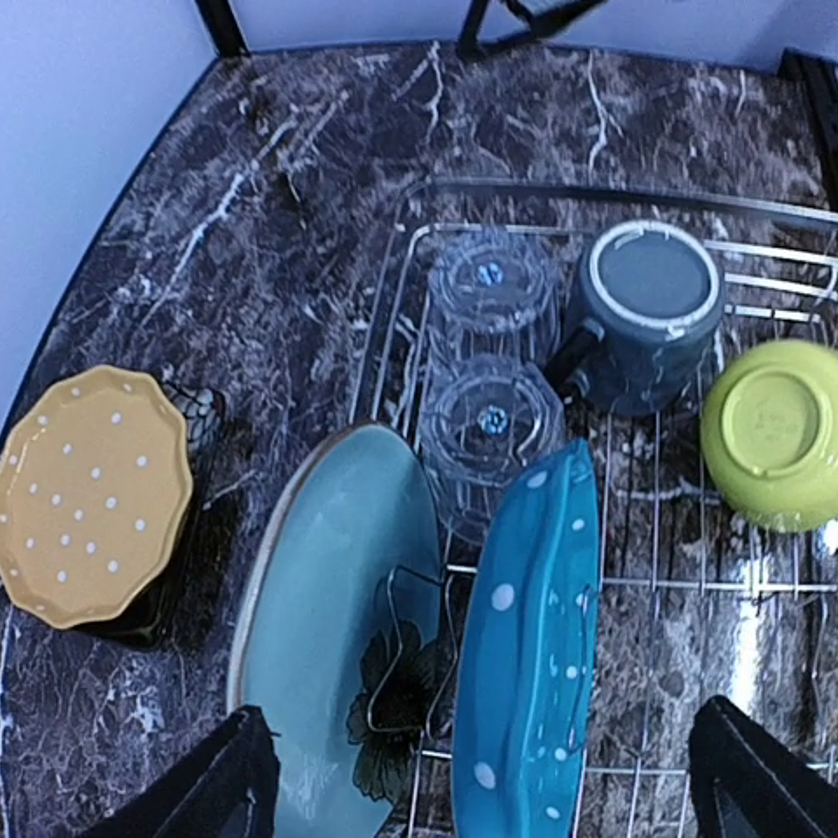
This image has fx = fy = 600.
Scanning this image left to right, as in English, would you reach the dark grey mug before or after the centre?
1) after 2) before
1

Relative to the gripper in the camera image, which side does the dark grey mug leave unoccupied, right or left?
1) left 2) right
1

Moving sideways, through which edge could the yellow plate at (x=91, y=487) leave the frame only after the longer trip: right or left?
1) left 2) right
2

